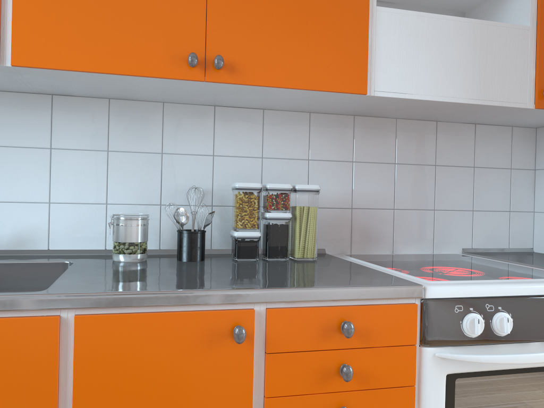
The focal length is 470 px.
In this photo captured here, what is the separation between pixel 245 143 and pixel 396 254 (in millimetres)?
745

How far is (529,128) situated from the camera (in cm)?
208

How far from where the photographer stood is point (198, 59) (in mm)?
1370

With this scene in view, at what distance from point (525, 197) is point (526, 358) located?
3.52ft

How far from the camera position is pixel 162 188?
1.70 metres

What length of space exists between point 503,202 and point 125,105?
1.62 metres

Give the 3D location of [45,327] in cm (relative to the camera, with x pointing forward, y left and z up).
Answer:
(99, 45, -27)

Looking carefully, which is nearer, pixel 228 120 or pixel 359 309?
pixel 359 309

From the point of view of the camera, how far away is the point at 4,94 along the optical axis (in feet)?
5.17

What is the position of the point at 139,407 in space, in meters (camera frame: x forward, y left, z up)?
(1.04, 0.26, -0.46)

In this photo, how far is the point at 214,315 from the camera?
1.07 metres

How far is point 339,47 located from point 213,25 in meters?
0.40

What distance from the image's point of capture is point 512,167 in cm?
206

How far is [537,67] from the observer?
165 centimetres

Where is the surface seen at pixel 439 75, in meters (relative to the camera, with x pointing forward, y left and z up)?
(1.57, -0.60, 0.41)

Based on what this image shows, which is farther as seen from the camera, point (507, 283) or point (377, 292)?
point (507, 283)

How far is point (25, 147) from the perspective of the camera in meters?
1.60

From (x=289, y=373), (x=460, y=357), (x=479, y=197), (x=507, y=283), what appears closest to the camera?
(x=289, y=373)

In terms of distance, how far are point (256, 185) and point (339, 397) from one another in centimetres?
70

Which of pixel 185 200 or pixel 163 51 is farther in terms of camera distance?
pixel 185 200

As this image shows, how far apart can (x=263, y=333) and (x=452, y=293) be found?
1.67 feet

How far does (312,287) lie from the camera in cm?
114

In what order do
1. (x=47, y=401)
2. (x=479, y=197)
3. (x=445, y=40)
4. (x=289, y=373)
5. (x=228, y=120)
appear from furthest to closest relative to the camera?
(x=479, y=197), (x=228, y=120), (x=445, y=40), (x=289, y=373), (x=47, y=401)
